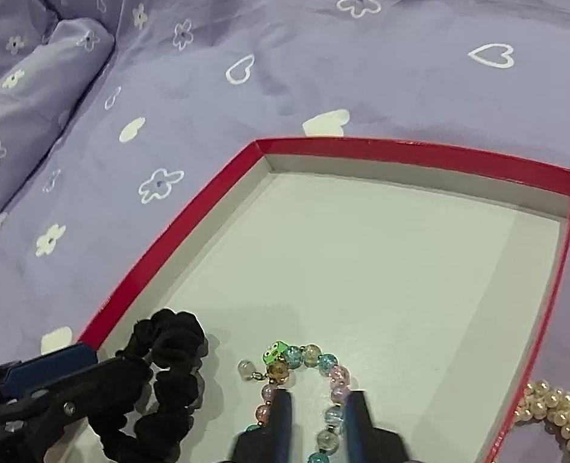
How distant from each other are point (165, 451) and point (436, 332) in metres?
0.126

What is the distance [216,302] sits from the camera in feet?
0.650

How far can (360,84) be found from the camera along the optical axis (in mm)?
276

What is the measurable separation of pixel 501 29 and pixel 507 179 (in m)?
0.183

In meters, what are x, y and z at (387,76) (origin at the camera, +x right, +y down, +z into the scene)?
(0.076, -0.124, 0.265)

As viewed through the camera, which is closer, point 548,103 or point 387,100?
point 548,103

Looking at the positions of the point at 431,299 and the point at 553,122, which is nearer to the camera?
the point at 431,299

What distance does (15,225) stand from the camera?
40.1 cm

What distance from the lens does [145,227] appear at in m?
0.268

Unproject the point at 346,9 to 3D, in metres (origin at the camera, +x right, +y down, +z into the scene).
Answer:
(0.053, -0.218, 0.309)

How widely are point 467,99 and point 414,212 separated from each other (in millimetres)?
105

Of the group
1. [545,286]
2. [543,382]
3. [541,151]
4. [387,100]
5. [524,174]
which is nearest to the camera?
[543,382]

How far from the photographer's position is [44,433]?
0.093 metres

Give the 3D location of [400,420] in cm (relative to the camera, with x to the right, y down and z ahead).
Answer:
(4.1, 6.6, 11.5)

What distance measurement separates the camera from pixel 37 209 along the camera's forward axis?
394 mm

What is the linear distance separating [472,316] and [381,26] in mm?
275

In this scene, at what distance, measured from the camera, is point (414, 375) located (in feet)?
0.409

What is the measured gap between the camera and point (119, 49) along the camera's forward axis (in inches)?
21.14

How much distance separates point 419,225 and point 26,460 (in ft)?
0.629

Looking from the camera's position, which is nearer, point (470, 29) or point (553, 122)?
point (553, 122)

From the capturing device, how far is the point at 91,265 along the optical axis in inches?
10.43

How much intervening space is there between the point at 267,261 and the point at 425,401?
114mm

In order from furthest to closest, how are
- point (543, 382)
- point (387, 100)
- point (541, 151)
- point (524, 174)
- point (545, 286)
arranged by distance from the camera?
point (387, 100) > point (541, 151) > point (524, 174) > point (545, 286) > point (543, 382)
